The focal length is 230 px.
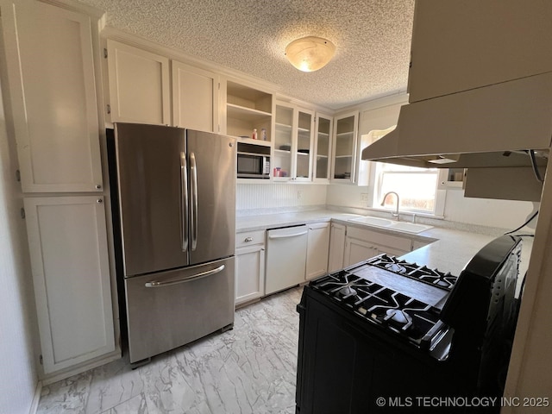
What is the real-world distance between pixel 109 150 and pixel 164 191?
57 centimetres

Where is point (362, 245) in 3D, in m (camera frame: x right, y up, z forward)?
(1.02, -0.45, 2.68)

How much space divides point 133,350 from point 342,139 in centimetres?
333

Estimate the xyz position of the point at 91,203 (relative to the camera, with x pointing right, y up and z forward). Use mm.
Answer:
(-1259, 21, 1551)

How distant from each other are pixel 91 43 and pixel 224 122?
1.05 m

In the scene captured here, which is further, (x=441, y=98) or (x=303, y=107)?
(x=303, y=107)

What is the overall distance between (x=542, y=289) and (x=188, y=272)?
73.3 inches

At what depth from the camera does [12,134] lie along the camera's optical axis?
4.26ft

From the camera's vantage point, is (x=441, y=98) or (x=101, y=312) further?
(x=101, y=312)

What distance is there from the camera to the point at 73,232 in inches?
59.4

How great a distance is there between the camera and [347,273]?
1.18 meters

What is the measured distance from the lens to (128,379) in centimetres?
161

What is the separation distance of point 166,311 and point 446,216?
116 inches

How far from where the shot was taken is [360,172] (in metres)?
3.07

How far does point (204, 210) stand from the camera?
1.83 metres

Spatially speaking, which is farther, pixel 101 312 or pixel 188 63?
pixel 188 63

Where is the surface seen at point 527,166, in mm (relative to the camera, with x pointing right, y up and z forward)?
(1203, 196, 1086)

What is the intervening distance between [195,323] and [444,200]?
2843 mm

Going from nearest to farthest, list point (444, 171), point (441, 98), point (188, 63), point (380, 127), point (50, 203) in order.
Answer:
point (441, 98)
point (50, 203)
point (188, 63)
point (444, 171)
point (380, 127)

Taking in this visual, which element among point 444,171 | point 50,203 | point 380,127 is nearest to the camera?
point 50,203

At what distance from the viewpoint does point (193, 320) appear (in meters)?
1.90

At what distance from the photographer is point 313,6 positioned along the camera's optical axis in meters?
1.34

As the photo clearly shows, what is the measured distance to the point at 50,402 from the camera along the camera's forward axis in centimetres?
143
